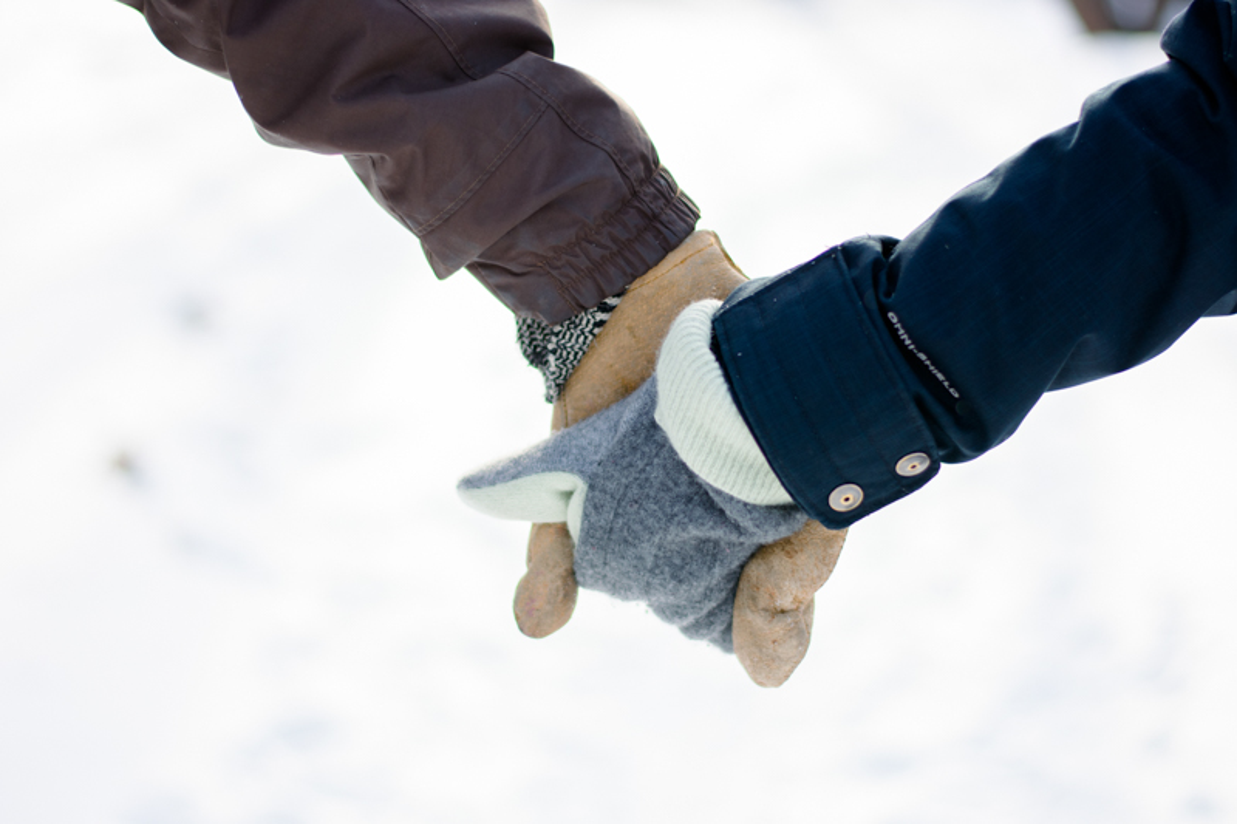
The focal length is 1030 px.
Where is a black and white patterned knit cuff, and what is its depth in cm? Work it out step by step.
Location: (560, 343)
Opposite edges: (534, 365), (620, 294)
Apparent size = √((620 − 534)² + (365 − 294)²) = 112 px
Real size ≈ 6.6 cm
Distance from the camera = focal length × real size / apparent size = 1030 × 6.6 / 112 = 60.7 cm
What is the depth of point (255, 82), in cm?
56.2
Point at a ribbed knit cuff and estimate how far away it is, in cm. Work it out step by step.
Location: (708, 413)
Opposite edges: (671, 326), (749, 503)
Apparent size = √((749 − 671)² + (503 − 326)²) = 193 px
Real size ≈ 9.3 cm
Distance from the camera = focal length × real size / apparent size = 1030 × 9.3 / 193 = 49.6 cm
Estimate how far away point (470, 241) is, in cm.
57.7
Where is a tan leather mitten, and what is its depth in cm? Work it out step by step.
Location: (614, 381)
Opposite edges: (627, 291), (759, 684)
Apparent size = √((759 − 627)² + (684 − 291)²) = 415 px
Real size ≈ 23.1 cm
Distance from the camera = focal length × real size / apparent size = 1030 × 23.1 / 415 = 57.3 cm
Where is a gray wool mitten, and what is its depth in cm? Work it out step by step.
Location: (637, 515)
Opposite edges: (517, 456), (742, 568)
Apparent size = √((742 − 517)² + (568 − 456)²) = 251 px
Real size ≈ 13.4 cm
Distance from the camera = focal length × real size / apparent size = 1030 × 13.4 / 251 = 55.0 cm
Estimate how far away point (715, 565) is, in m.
0.55
